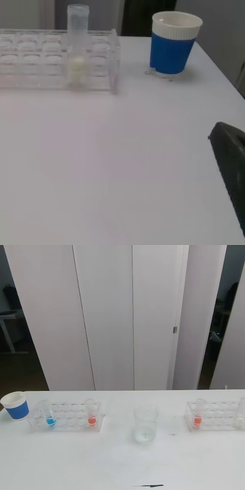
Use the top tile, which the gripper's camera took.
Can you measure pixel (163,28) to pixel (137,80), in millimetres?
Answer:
About 89 mm.
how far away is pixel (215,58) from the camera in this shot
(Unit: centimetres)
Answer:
Roughly 169.4 cm.
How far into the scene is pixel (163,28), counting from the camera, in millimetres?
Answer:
501 mm or so.
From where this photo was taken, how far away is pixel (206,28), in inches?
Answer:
63.4 in or so.
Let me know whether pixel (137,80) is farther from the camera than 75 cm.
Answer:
No.
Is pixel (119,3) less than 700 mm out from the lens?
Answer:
No.
